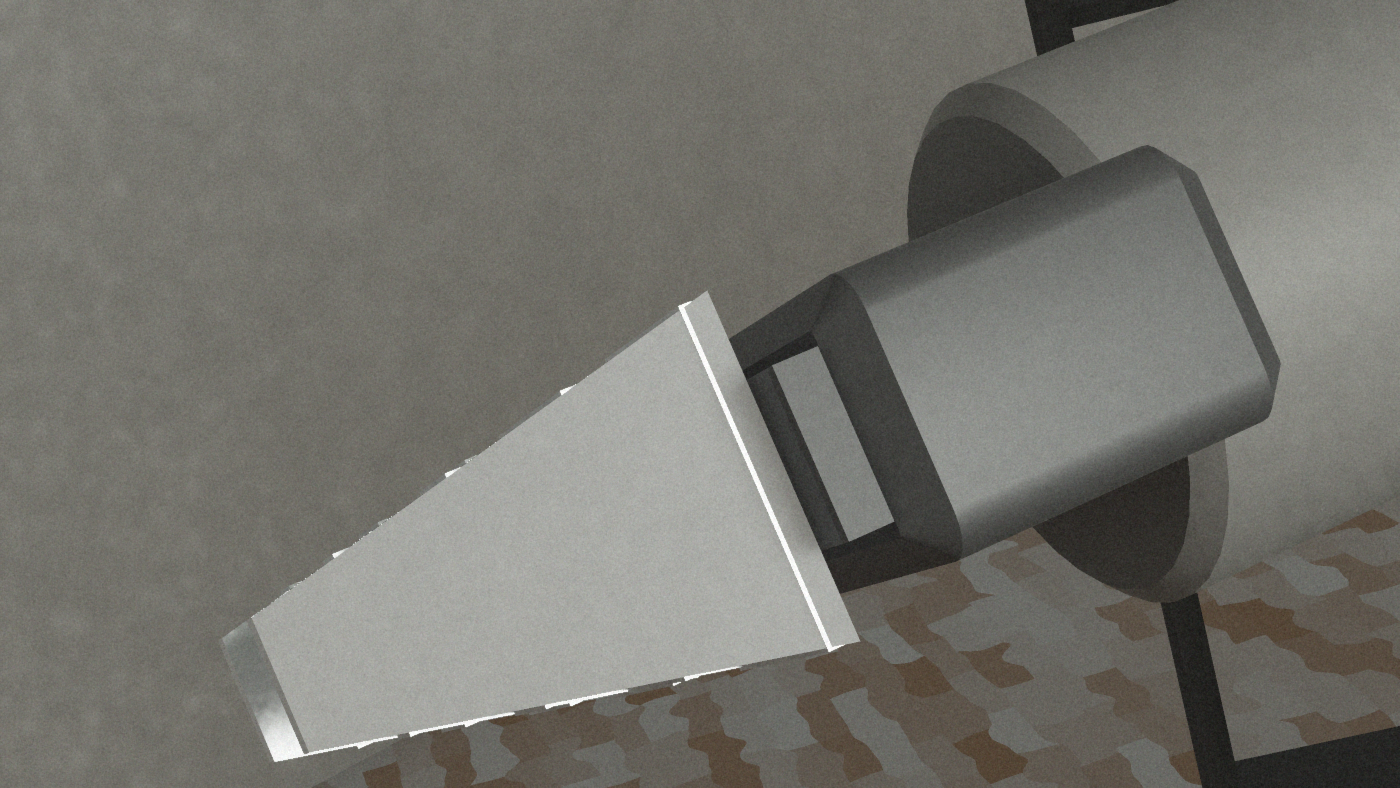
[request] depth from camera for the point at (446, 740)
Report lengths in feet. No need to be exact.
[reply] 12ft
[request] What depth would a depth sensor at the camera report for the point at (407, 617)? Report lengths in feet. No need to be exact.
[reply] 1ft
[request] Is it the case that the point at (169, 313) is closer to the camera than the point at (679, 659)? (Y/N)
[reply] N
[request] Let me check the distance from the point at (446, 740) to the point at (679, 659). Report lengths in feet. No need to be exact.
[reply] 11ft
[request] is the point at (1068, 438) behind the point at (207, 13) depth-wise
(Y/N)
[reply] N
[request] Estimate depth: the point at (382, 744). Report lengths in feet. No need to be exact.
[reply] 12ft
